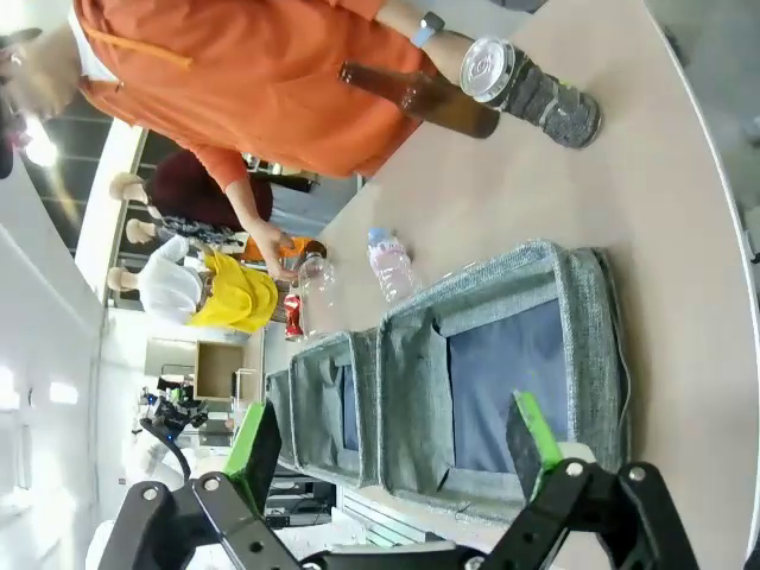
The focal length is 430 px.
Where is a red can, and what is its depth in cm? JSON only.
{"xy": [293, 331], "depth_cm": 110.1}
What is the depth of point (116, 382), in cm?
495.5
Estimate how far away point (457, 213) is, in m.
0.544
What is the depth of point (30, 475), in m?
2.559
